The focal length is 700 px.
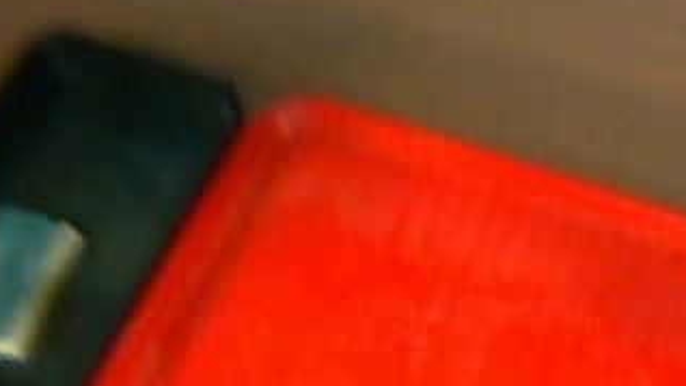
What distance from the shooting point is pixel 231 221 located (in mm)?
506

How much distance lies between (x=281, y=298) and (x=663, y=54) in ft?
1.126

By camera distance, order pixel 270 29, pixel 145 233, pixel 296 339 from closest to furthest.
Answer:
pixel 296 339 → pixel 145 233 → pixel 270 29

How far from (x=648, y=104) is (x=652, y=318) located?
0.552ft

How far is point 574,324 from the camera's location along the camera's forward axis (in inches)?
17.12

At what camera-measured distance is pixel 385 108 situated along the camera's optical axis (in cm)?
53.6

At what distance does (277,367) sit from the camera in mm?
451

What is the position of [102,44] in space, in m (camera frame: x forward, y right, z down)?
(0.560, -0.180, -0.112)

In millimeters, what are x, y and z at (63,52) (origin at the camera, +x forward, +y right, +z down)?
(577, -215, -108)

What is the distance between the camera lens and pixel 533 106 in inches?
20.42

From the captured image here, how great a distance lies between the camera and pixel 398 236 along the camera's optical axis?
48.3cm

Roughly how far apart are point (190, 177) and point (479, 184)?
20.9cm

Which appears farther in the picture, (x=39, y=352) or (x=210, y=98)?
(x=210, y=98)

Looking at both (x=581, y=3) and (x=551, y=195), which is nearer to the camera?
(x=551, y=195)

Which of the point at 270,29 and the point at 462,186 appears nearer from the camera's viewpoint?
the point at 462,186

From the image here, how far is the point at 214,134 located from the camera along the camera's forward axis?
53.9 centimetres

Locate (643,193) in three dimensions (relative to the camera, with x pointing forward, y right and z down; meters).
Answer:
(0.474, 0.212, 0.000)

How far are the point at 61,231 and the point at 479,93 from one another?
0.314 m

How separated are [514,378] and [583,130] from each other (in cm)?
19.4

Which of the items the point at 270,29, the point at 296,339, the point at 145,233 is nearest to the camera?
the point at 296,339

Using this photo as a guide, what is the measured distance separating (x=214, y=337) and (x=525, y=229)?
220 mm

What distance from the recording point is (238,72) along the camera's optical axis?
1.872ft

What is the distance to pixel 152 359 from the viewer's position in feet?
1.524
